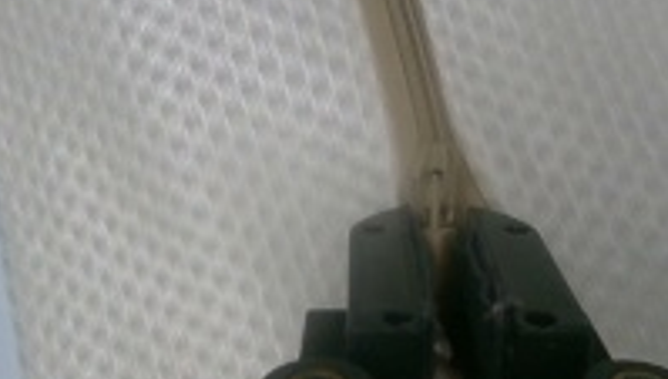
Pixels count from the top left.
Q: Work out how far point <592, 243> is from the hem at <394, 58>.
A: 4.8 cm
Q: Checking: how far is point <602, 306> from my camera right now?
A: 11.6 cm
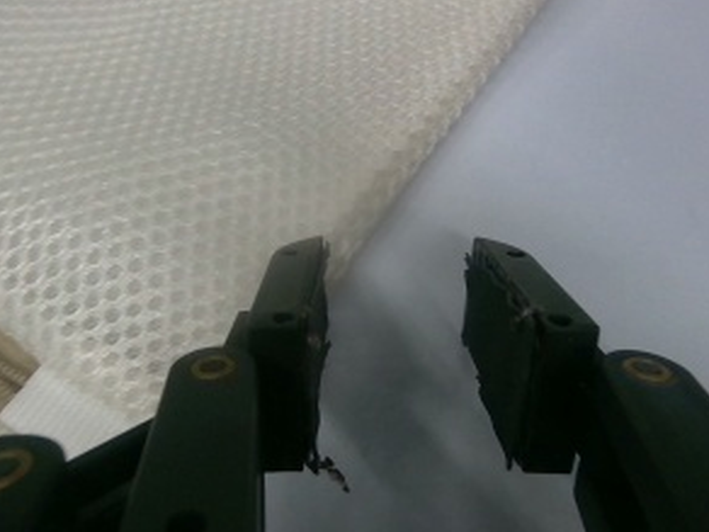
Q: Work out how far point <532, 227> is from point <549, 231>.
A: 0.4 cm
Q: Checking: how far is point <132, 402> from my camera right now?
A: 9.5 cm
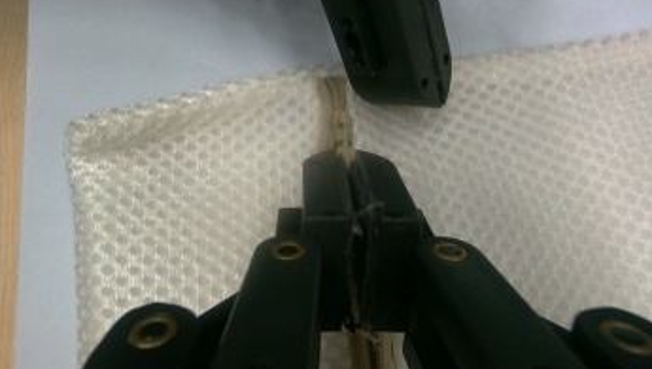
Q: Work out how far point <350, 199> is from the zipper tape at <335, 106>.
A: 5.1 cm
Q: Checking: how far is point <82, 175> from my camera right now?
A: 11.6 cm
